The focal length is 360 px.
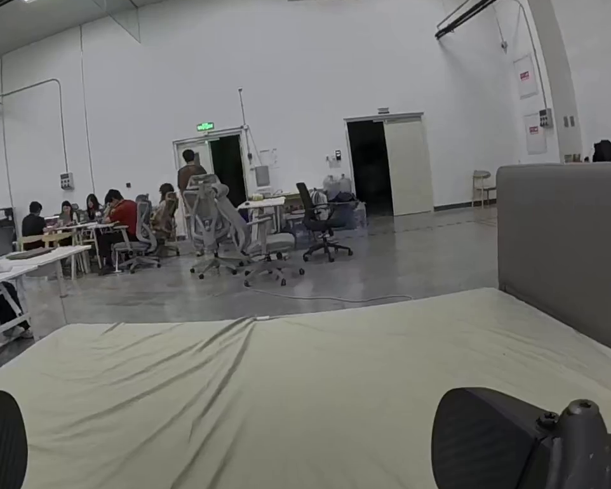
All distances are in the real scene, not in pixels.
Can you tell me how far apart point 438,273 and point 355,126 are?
4288mm

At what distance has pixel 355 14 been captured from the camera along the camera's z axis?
6.32 meters

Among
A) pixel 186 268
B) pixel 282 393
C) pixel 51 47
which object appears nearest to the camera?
pixel 282 393

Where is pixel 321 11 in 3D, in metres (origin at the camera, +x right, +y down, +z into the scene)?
(0.523, -4.672, 6.361)

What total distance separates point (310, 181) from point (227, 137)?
6.380 ft

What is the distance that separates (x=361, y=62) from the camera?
6548 millimetres

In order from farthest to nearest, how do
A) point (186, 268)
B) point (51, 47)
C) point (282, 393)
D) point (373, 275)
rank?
1. point (51, 47)
2. point (186, 268)
3. point (373, 275)
4. point (282, 393)

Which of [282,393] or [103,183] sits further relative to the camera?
[103,183]

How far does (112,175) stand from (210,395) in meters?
8.02

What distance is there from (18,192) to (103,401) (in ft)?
28.96

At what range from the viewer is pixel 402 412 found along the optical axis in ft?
2.59

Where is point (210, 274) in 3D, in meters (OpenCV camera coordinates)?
(-1.152, 0.379, 4.304)

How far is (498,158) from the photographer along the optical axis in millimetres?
6687

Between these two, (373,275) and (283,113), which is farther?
(283,113)

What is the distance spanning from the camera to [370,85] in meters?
6.64

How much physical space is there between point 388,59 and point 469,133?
2157 mm

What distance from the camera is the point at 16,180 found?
669.6 centimetres

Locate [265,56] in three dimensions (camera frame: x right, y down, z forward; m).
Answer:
(-0.702, -3.821, 6.659)

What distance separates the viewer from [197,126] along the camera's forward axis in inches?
278.35

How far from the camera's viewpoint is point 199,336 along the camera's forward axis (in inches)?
50.84

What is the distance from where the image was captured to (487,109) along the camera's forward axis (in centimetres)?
650.2

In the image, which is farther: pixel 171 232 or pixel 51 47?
pixel 51 47

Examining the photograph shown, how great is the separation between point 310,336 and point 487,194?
6.85m
